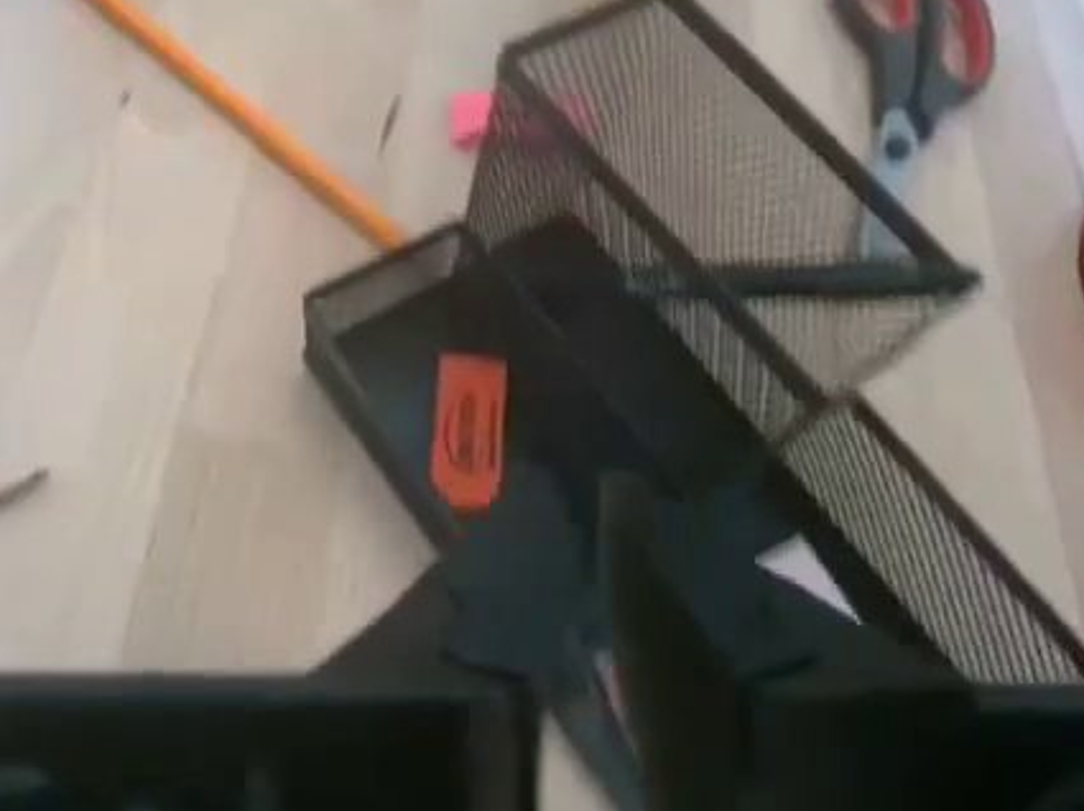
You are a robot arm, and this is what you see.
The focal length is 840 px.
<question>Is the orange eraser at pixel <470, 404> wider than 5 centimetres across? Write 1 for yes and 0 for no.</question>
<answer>0</answer>
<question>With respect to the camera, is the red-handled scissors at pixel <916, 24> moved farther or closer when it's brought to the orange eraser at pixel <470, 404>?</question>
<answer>closer</answer>
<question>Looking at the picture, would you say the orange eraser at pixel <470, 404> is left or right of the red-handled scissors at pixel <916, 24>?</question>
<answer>left</answer>
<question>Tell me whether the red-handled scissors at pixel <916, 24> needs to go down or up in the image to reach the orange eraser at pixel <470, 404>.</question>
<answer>down</answer>
